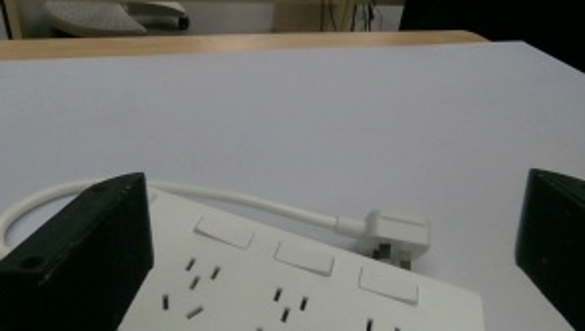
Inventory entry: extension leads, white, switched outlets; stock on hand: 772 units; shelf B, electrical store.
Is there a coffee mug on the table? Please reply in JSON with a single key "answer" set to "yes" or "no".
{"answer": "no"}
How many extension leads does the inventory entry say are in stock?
772 units
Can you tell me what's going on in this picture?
Two dark gripper fingers frame a tabletop with a pale covering, where a white electrical item with a cord lies.
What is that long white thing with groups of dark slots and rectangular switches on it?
It is a power strip.
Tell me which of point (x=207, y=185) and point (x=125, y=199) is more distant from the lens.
point (x=207, y=185)
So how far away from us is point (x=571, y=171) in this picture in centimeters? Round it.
39
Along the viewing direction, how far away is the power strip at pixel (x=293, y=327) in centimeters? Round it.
19
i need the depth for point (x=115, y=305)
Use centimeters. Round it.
8
